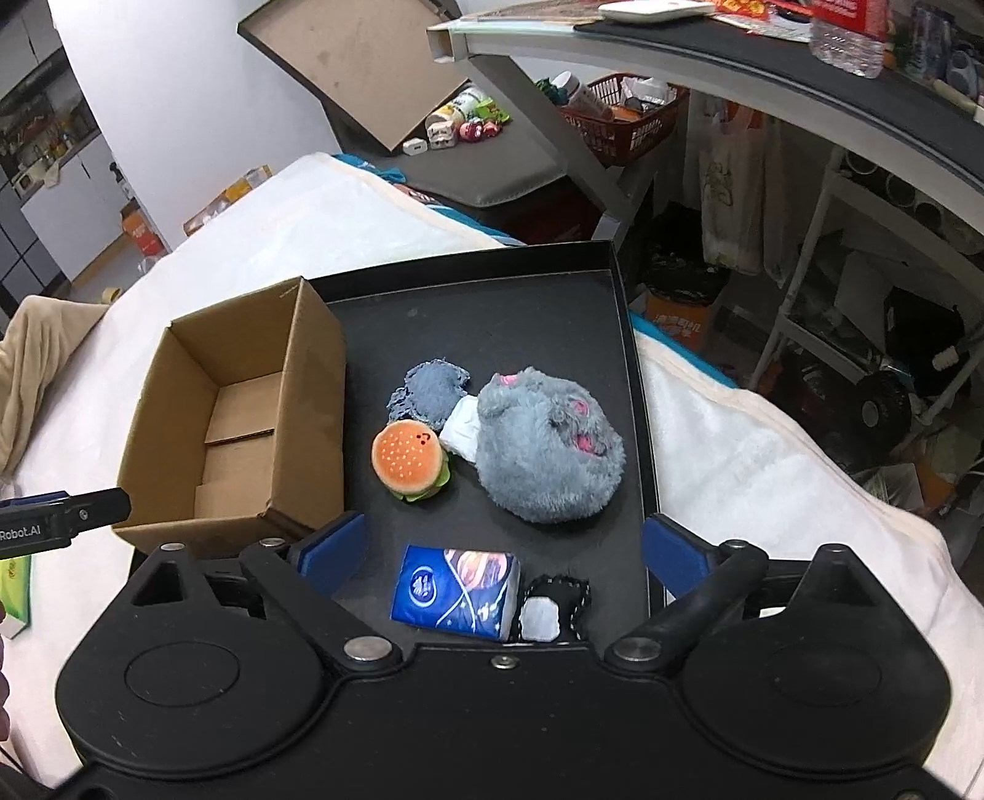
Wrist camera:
If the image were cropped to keep only x < width / 2, would the part of the white cover @ (736, 468) be cut out?
Options: yes | no
yes

Sweeping upward from the bottom border of the picture, would the grey plush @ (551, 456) be reached after the blue packet @ (466, 592)?
Options: no | yes
yes

In a per-half count of items, which half's total, right or left, does the white cover @ (736, 468) add to?
Options: left | right
right

